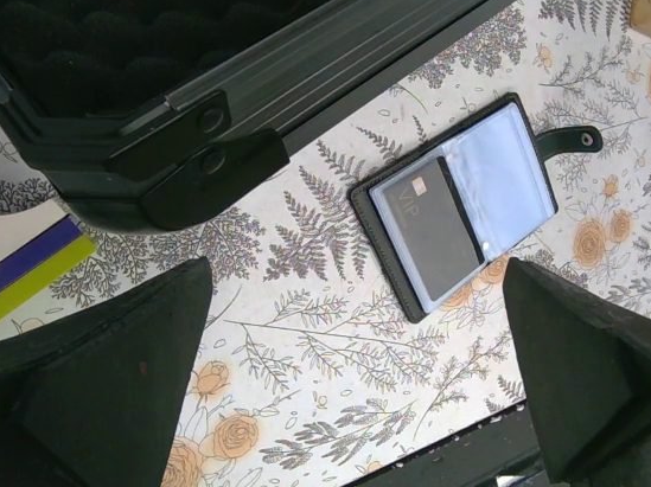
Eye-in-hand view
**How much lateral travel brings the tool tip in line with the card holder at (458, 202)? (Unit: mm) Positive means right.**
+64

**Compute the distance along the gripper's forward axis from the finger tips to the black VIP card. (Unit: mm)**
140

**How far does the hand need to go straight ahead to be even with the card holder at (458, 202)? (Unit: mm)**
147

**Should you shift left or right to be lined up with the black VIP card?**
right

